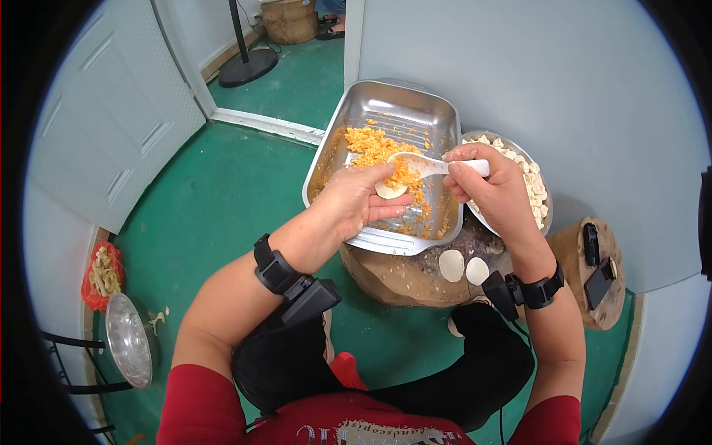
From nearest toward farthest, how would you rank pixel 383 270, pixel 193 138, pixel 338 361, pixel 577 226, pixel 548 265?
pixel 548 265 < pixel 383 270 < pixel 577 226 < pixel 338 361 < pixel 193 138

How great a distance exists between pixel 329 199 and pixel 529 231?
205 millimetres

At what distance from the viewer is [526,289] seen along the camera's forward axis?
210mm

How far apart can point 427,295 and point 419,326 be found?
0.415 meters

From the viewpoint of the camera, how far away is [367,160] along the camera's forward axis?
0.395m

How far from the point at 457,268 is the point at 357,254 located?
0.170m

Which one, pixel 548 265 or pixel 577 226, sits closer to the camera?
pixel 548 265

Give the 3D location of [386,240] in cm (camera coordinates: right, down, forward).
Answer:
(2.0, 2.2, 29.9)

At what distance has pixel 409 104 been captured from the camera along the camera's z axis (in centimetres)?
46.8

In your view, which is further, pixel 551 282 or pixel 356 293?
pixel 356 293

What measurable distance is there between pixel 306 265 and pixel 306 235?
0.112ft

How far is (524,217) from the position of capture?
0.184 metres

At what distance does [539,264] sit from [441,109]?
16.08 inches

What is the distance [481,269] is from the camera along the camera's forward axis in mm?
371

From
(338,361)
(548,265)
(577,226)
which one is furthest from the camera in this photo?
(338,361)

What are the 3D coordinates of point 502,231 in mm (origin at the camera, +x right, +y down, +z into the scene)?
(130, 8, 200)

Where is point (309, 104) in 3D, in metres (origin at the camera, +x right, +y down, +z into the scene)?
(-0.305, -0.595, 0.991)

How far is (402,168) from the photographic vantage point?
0.956 feet

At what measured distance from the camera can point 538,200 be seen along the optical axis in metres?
0.401

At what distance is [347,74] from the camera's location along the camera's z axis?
1.602ft

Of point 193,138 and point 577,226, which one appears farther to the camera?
point 193,138

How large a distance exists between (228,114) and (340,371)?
47.93 inches

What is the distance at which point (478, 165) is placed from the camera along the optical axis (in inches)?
8.35
